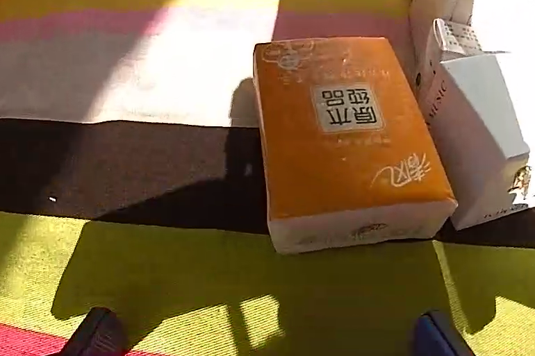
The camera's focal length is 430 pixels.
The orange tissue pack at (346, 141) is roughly 5 centimetres across.
